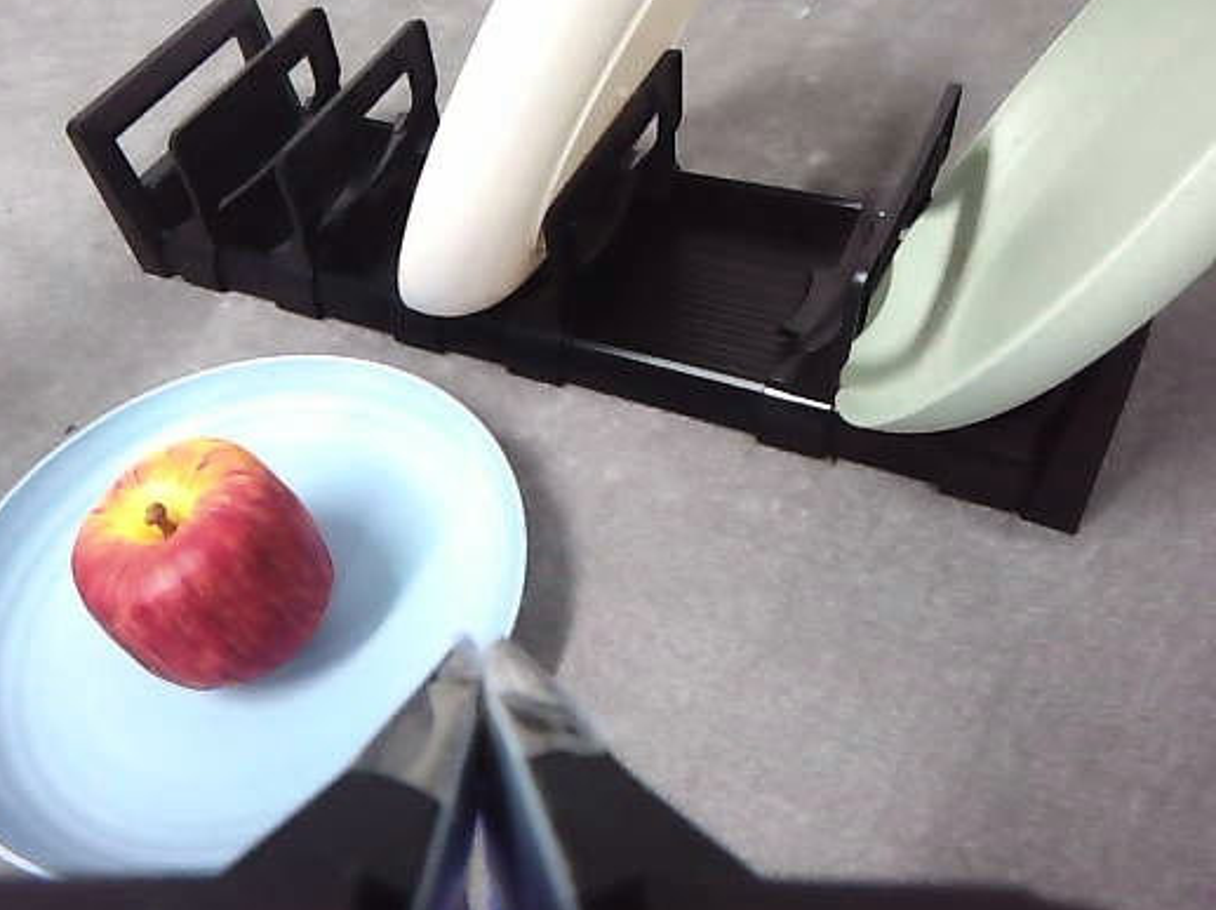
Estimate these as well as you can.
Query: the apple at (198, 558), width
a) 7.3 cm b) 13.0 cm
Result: a
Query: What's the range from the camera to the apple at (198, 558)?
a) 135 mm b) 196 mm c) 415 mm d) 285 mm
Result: d
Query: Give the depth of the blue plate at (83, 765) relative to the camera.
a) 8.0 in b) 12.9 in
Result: b
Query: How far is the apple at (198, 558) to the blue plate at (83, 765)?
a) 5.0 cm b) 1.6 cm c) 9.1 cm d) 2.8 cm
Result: c
